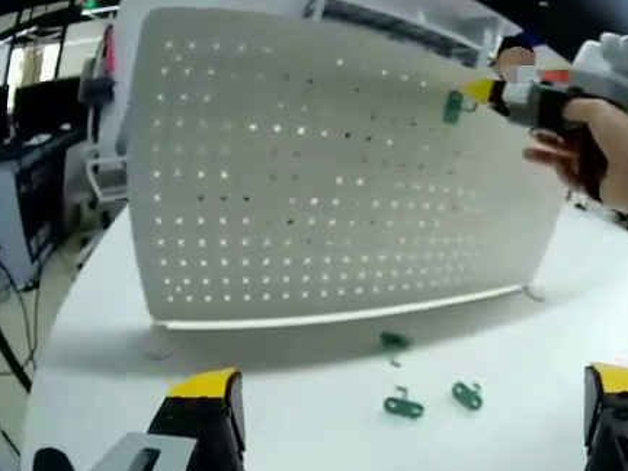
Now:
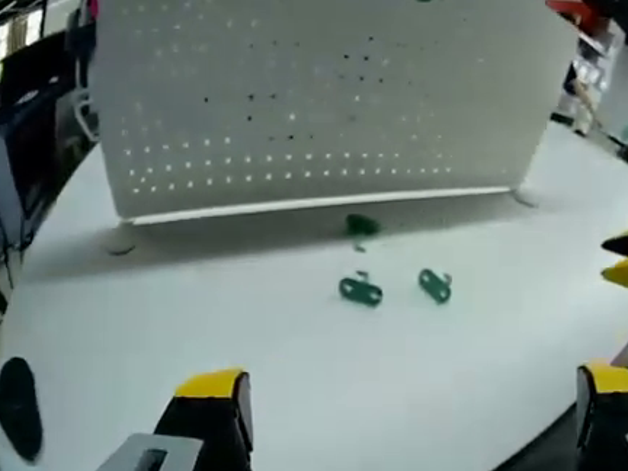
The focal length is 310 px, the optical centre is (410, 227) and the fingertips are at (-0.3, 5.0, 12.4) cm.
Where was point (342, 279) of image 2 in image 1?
[386, 399]
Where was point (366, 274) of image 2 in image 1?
[405, 389]
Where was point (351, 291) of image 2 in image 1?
[394, 408]
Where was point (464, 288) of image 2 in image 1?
[493, 394]
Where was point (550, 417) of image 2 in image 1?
out of view
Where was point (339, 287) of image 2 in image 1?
[383, 405]
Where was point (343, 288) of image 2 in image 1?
[387, 406]
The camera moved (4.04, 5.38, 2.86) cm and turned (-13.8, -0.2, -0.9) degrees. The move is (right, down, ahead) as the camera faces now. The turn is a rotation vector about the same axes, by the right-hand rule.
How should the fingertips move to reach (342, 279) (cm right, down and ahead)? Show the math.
Match in image 1: (386, 399)
Lens distortion: large, but it mostly cancels out here
Without the rotation = (386, 399) rotated by (13.8, 0.2, 0.9) degrees = (387, 311)
Shift in x = 387 − 342 = 45 px
Pixels from centre = 387 − 410 = -23 px
Depth = (focal length × move right − pixels from centre × move ahead) / shift = (310 × 4.04 − (-23) × 2.86) / 45 = (1252.4 − (-65.78)) / 45 = 1318.18 / 45 = 29.3 cm
Right of the camera ≈ -6.6 cm
Down from the camera ≈ 5.1 cm
Offset = (right, down, depth) − fingertips = (-6.6, 5.1, 29.3) − (-0.3, 5.0, 12.4) = (-6.3, 0.1, 16.9) cm
Is that point where the fingertips would close? no
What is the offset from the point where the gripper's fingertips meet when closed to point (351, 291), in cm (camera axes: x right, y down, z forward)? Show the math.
Match in image 1: (394, 408)
Lens distortion: large, but it mostly cancels out here
Without the rotation = (394, 408) rotated by (13.8, 0.2, 0.9) degrees = (395, 318)
Shift in x = 395 − 351 = 44 px
Pixels from centre = 395 − 410 = -15 px
Depth = (focal length × move right − pixels from centre × move ahead) / shift = (310 × 4.04 − (-15) × 2.86) / 44 = (1252.4 − (-42.9)) / 44 = 1295.3 / 44 = 29.4 cm
Right of the camera ≈ -5.8 cm
Down from the camera ≈ 6.2 cm
Offset = (right, down, depth) − fingertips = (-5.8, 6.2, 29.4) − (-0.3, 5.0, 12.4) = (-5.5, 1.2, 17.0) cm
Is that point where the fingertips would close? no
